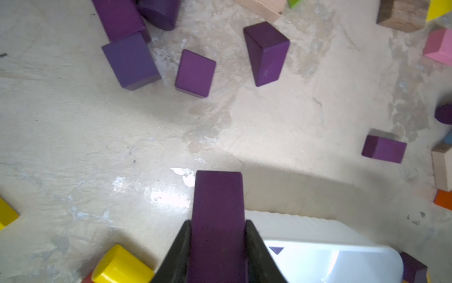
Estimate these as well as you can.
Operator: position of the purple bar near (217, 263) wrt camera, x right, y forward, z up, units m?
Robot: (0.000, 0.076, -0.057)
